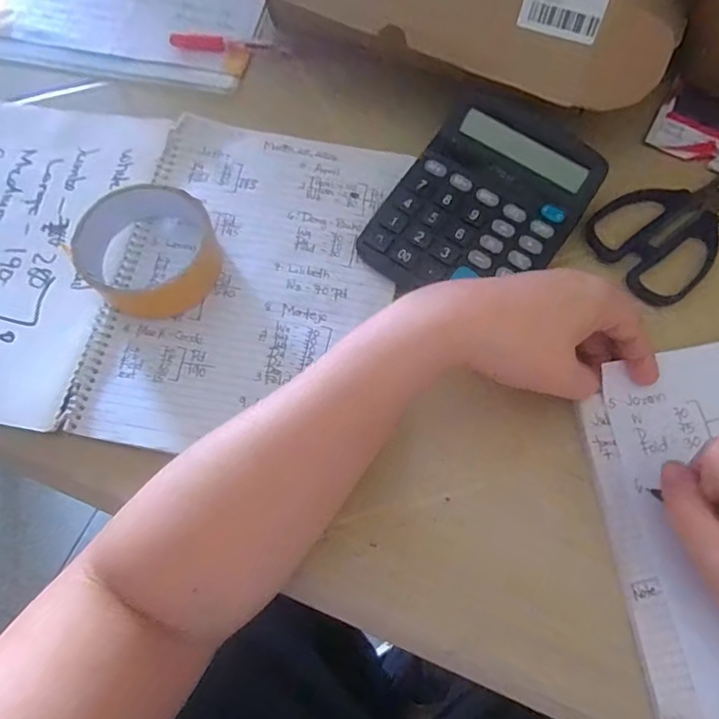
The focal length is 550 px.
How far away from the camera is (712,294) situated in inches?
14.20

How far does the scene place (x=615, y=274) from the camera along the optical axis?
0.370m

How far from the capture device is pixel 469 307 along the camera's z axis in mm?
274

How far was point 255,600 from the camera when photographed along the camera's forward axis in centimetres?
28.6

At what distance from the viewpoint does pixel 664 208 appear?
0.384 metres

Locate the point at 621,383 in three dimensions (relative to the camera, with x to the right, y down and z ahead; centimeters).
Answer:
(16.8, 1.6, 33.7)

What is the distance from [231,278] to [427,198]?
0.473ft

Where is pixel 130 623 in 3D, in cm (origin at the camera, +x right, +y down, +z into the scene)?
(-10.1, 11.9, 24.3)

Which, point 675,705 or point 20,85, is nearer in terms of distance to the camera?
point 675,705

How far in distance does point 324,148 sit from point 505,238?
155 millimetres

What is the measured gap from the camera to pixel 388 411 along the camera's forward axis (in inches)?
11.38

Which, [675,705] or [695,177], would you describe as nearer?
[675,705]

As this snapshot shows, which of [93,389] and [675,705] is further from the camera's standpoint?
[93,389]

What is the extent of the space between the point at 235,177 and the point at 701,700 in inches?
17.46

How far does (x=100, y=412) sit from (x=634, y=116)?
17.25 inches

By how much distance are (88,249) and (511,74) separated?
0.985 ft

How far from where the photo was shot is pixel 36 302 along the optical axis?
0.398 meters

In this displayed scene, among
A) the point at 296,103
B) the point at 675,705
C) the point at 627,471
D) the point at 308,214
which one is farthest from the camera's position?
the point at 296,103

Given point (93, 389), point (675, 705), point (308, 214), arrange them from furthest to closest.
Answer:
point (308, 214) → point (93, 389) → point (675, 705)

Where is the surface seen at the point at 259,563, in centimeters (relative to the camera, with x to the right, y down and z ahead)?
(-5.1, 10.7, 28.0)

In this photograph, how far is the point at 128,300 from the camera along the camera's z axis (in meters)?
0.373

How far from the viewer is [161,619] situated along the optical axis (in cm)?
25.0

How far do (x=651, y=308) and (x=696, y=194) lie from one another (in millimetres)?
97
